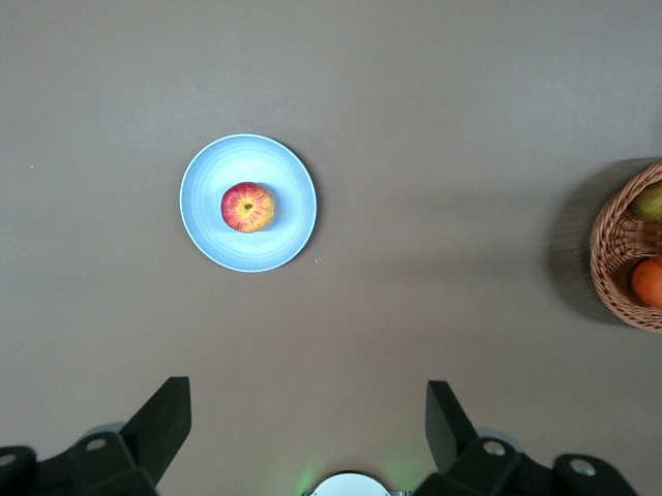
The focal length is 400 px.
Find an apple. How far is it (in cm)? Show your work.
Pixel: (246, 204)
Opposite edges: (220, 207), (274, 207)
Apparent size = 274 - 220 = 54 px
Real size ≈ 7.1 cm
Depth = focal length · real size / apparent size = 400 · 7.1 / 54 = 52.6 cm
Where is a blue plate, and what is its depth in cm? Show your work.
Pixel: (235, 159)
Opposite edges: (248, 134), (248, 272)
Apparent size = 272 - 134 = 138 px
Real size ≈ 19.8 cm
Depth = focal length · real size / apparent size = 400 · 19.8 / 138 = 57.4 cm
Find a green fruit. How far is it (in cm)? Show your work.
Pixel: (647, 206)
Opposite edges: (647, 187), (647, 220)
Apparent size = 220 - 187 = 33 px
Real size ≈ 4.4 cm
Depth = focal length · real size / apparent size = 400 · 4.4 / 33 = 53.3 cm
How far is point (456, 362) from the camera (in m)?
0.642
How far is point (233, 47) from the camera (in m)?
0.548
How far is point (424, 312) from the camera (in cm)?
62.5
